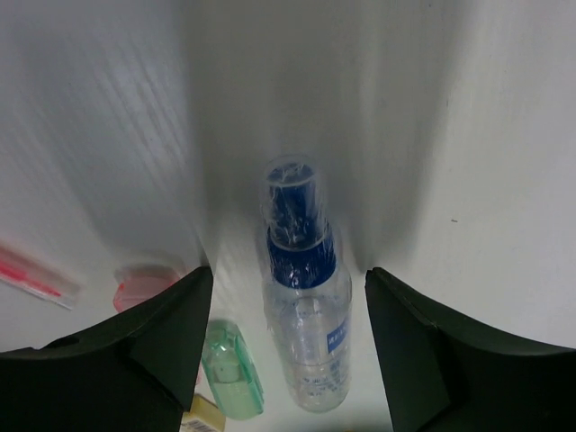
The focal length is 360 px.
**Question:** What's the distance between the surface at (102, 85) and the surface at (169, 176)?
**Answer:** around 1.3in

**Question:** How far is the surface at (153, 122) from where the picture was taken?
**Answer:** around 4.1in

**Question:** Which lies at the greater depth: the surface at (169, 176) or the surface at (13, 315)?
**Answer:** the surface at (13, 315)

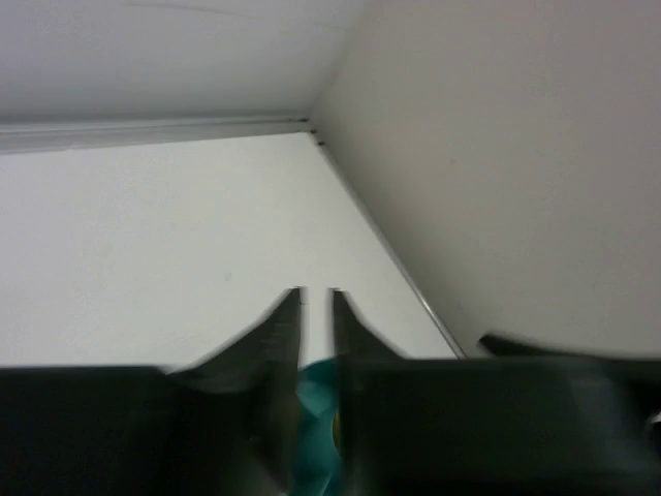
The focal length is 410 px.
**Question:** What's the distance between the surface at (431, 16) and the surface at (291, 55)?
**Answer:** around 8.8in

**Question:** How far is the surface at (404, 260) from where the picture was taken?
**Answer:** around 27.8in

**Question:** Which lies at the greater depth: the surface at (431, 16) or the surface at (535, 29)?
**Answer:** the surface at (431, 16)

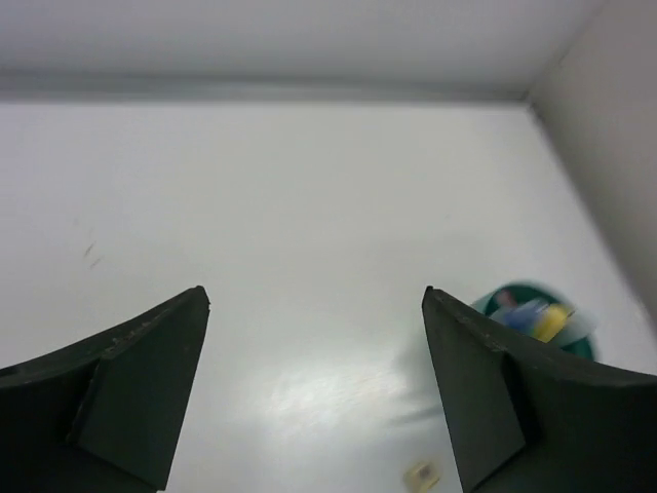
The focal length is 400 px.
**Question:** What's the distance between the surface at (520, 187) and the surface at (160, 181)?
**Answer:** around 22.2in

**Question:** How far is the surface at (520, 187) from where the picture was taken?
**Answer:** around 26.7in

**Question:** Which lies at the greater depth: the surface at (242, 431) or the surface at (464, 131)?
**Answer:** the surface at (464, 131)

